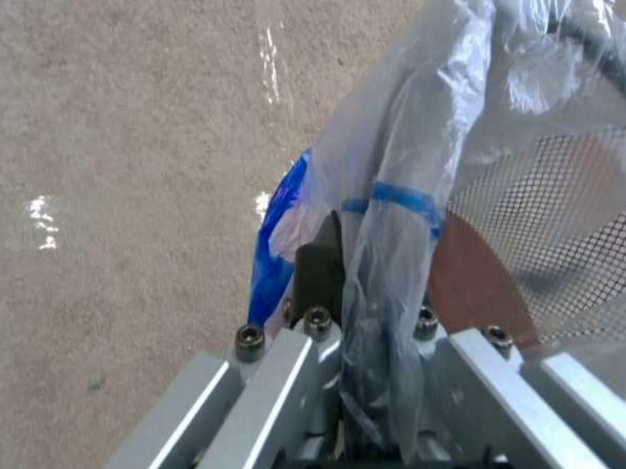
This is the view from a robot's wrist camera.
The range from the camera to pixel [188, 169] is 16.2 inches.
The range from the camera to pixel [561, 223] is 6.9 inches.
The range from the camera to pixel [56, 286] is 13.0 inches.
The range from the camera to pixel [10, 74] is 13.8 inches.
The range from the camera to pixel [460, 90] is 3.7 inches.
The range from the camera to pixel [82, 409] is 12.6 inches.
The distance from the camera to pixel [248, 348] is 3.6 inches.
